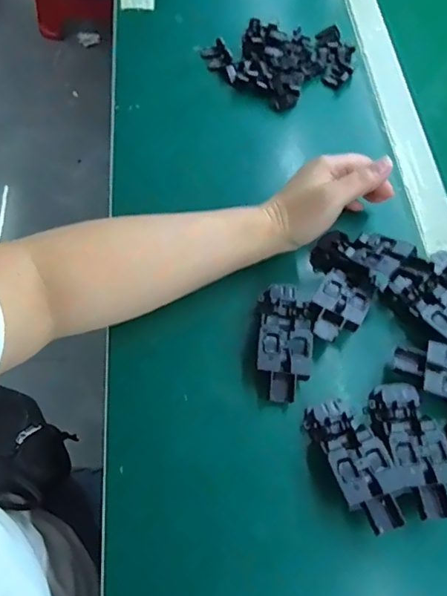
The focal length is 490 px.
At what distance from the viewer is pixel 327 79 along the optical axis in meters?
0.59

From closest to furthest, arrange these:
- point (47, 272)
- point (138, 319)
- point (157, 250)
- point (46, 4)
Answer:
1. point (47, 272)
2. point (157, 250)
3. point (138, 319)
4. point (46, 4)

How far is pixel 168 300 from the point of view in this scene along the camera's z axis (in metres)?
0.41

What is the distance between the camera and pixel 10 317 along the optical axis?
0.33 m

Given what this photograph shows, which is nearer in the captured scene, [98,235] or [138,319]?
[98,235]

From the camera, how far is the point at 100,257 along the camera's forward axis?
35.3cm

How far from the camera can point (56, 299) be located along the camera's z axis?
34.5 centimetres

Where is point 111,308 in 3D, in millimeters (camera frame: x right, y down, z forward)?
(-88, 8, 379)

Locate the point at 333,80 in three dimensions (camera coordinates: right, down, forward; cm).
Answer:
(12.3, -24.7, 58.6)

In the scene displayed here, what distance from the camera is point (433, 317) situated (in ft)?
1.40

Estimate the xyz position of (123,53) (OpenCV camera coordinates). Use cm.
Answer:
(-11.9, -28.7, 58.5)

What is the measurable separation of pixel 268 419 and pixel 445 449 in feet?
0.42

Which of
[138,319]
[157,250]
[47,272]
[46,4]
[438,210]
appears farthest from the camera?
[46,4]

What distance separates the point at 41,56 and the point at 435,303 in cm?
167.9

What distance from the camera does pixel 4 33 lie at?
169.6cm

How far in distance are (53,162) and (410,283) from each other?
1282mm

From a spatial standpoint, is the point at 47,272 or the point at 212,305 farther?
the point at 212,305

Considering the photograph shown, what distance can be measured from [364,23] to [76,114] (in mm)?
1102

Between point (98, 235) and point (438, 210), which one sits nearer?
point (98, 235)

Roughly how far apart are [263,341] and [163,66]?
14.37 inches

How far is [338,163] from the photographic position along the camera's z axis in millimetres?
433

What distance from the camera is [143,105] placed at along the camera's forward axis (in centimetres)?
55.5

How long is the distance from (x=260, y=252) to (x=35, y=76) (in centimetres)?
152.4
